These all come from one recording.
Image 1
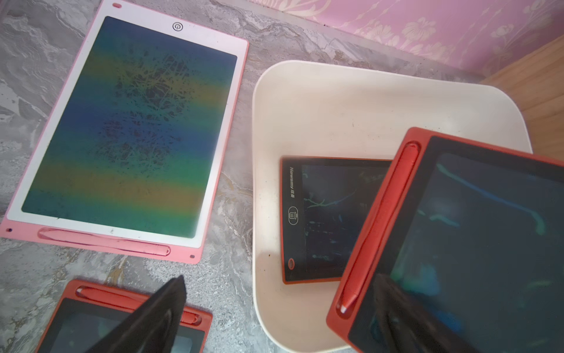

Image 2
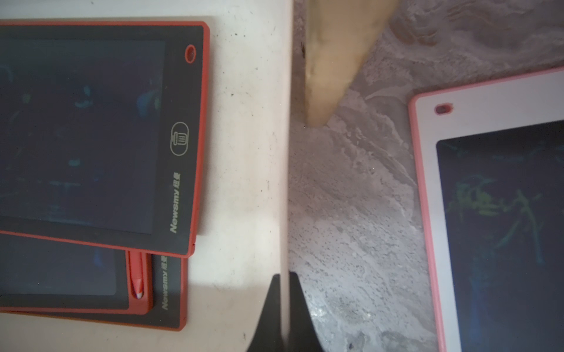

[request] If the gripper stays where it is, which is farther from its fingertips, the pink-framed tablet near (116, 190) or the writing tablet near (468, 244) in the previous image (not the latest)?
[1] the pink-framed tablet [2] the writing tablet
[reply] 1
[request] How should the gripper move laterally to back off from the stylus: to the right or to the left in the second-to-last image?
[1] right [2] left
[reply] 2
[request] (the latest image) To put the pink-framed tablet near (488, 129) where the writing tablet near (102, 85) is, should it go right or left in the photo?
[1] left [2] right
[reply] 1
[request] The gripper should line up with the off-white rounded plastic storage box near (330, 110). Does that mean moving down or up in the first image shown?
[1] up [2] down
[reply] 1
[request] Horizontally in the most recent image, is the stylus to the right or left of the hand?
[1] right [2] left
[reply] 2
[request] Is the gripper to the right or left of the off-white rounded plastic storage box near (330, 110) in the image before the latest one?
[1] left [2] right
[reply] 1
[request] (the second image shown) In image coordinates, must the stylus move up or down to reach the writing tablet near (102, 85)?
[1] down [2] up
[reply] 2
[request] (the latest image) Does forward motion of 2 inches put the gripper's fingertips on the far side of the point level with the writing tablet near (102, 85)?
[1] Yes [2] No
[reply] 2
